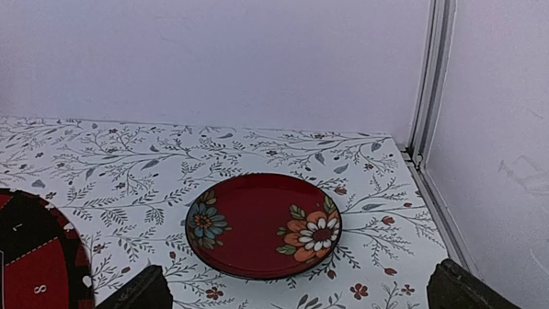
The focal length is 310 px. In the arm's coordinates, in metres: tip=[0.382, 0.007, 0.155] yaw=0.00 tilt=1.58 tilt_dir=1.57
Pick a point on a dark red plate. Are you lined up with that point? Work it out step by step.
Dark red plate: pixel (258, 226)
Where the gripper would land if lowered straight down: below the picture
Offset right in the picture ≈ -0.036 m
Offset up in the picture ≈ 0.176 m
Picture right, in the arm's axes = (cos(yaw), sin(yaw)) = (cos(0.00), sin(0.00)) = (1.000, 0.000)
Picture up, in the arm's axes = (-sin(yaw), cos(yaw)) = (0.000, 1.000)
Move = offset right · picture right + offset up · picture up = -0.036 · (1.000, 0.000) + 0.176 · (0.000, 1.000) = (-0.036, 0.176) m
Goal = tip + move = (0.382, 0.007) + (-0.036, 0.176) = (0.346, 0.183) m
Length of the move = √((-0.036)² + 0.176²) = 0.180 m
Lined up (within 0.02 m)? 0.180 ≥ 0.02, so no
